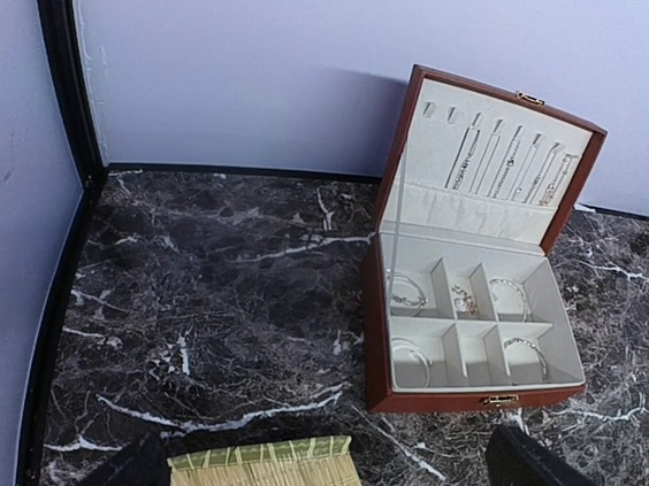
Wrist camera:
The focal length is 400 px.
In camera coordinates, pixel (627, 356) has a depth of 44.1 centimeters.
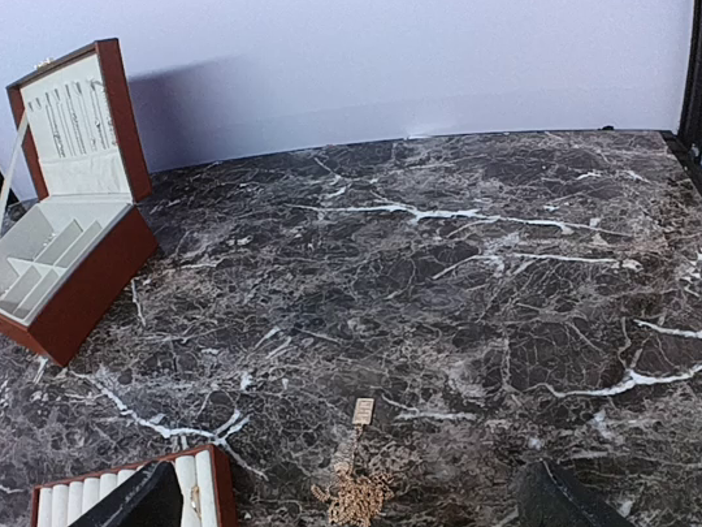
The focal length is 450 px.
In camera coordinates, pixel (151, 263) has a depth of 43.9 centimeters.
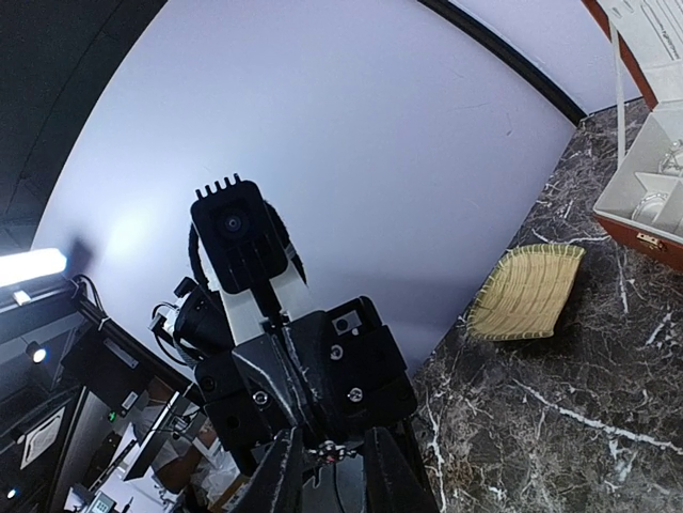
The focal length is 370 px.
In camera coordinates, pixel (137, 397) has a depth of 81.1 centimeters.
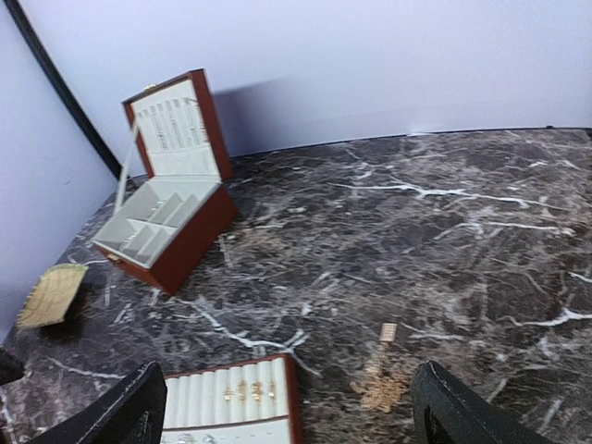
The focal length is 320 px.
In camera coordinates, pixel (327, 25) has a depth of 42.4 centimeters.
